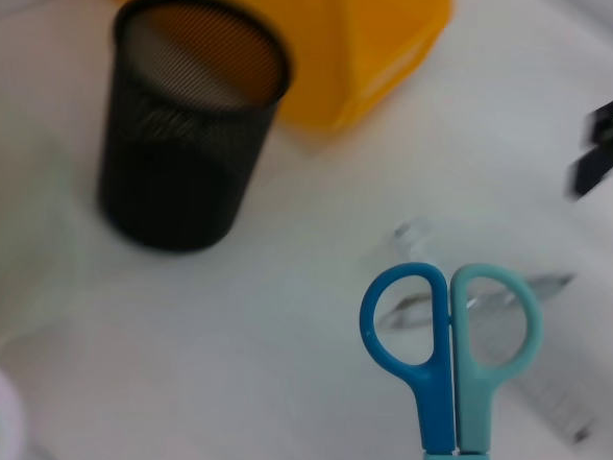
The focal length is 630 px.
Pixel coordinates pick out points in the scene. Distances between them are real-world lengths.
Measure how far the point at (176, 204) and the point at (605, 280) are from each other. The point at (176, 204) and the point at (605, 280) are 0.306 meters apart.
Between the point at (221, 222) and the point at (316, 236), what's the distance? Going straight from the point at (221, 222) to the point at (316, 236) covers 0.067 meters.
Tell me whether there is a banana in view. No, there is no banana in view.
What is the distance between the pen holder located at (191, 128) and the point at (229, 187), measured point to point? Measured point to point, the pen holder located at (191, 128) and the point at (229, 187) are 0.052 meters apart.
Measure the straight-line distance from the point at (141, 434) to the point at (143, 175). The direct distance between the point at (141, 434) and the point at (143, 175) works out to 0.120 meters.
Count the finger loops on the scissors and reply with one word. Two
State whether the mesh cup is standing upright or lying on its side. The mesh cup is standing upright.
